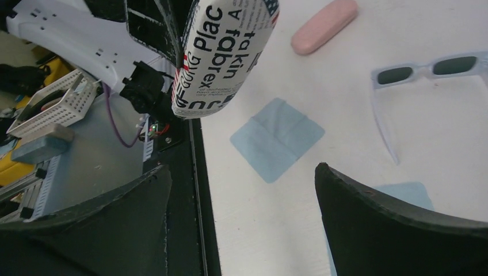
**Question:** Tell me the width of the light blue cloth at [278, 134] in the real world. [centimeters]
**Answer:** 13.5

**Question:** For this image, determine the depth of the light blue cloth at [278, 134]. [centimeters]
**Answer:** 46.0

